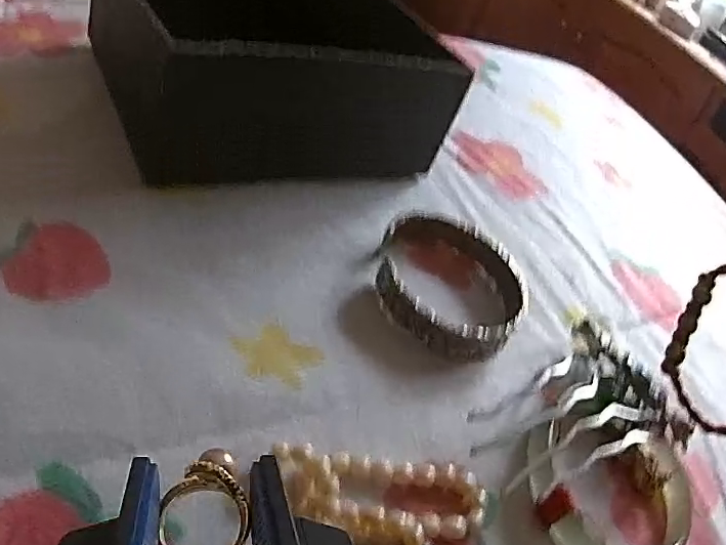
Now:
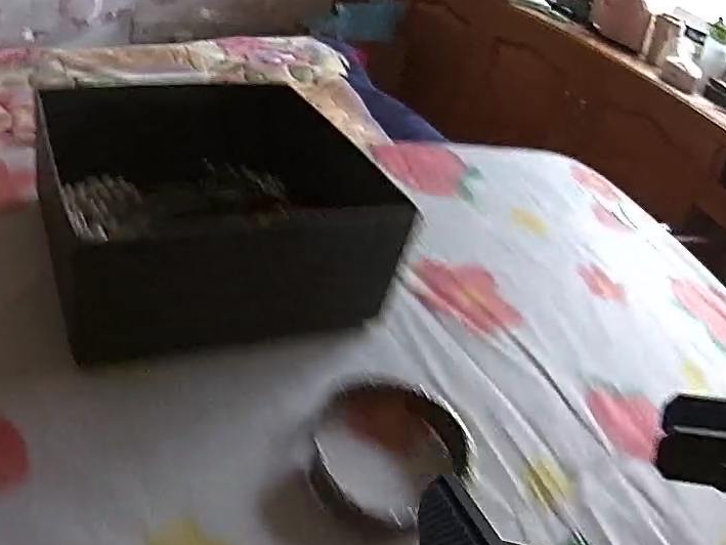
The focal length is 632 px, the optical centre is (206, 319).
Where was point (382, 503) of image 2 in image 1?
[457, 321]
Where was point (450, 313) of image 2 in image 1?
[485, 178]
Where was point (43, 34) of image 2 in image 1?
out of view
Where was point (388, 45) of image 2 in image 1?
out of view
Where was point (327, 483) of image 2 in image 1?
[403, 300]
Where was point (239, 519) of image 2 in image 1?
[320, 329]
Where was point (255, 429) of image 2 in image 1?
[325, 251]
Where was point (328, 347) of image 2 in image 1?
[383, 190]
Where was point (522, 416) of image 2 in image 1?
[558, 271]
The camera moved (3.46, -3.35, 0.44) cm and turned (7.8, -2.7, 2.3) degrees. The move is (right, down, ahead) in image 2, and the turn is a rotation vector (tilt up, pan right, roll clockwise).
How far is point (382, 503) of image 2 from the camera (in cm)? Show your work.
Same point in image 1: (457, 321)
Lens distortion: too large to triangulate
Depth by eye: about 19.3 cm
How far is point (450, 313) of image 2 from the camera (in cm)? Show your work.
Same point in image 1: (485, 178)
Lens distortion: too large to triangulate
Depth by eye: about 27.2 cm
